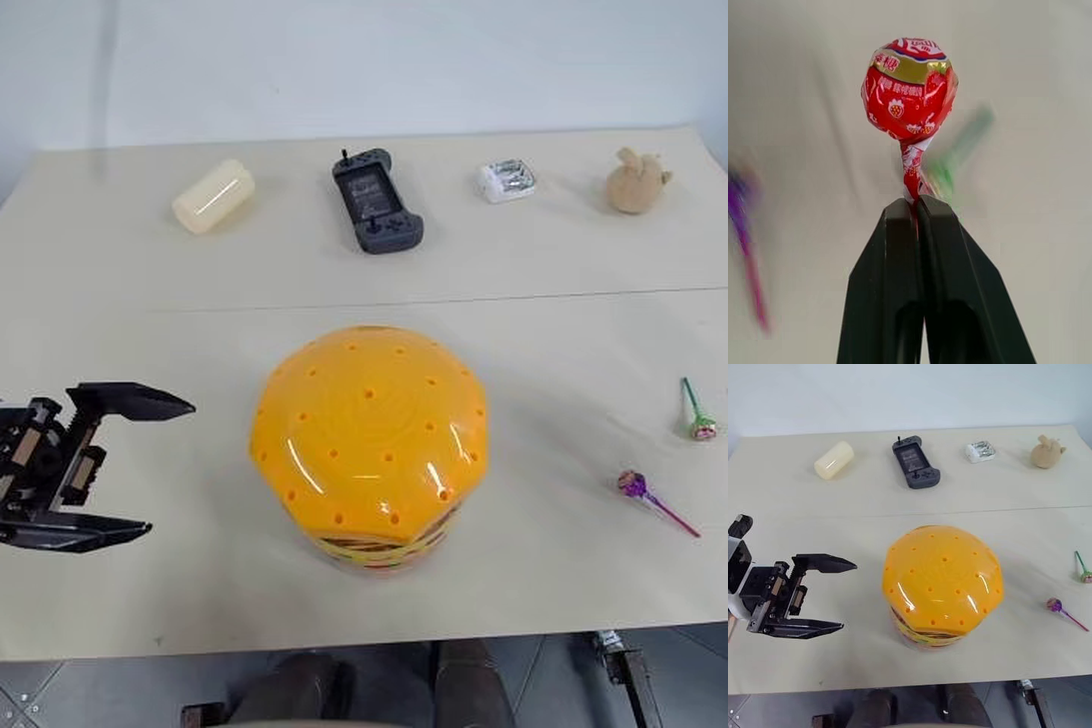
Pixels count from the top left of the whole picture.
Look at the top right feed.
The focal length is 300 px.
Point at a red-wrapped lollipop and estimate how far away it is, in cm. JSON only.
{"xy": [908, 88], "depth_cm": 8.3}
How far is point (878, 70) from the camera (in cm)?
8.6
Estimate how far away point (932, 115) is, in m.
0.09
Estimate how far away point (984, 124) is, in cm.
20.8
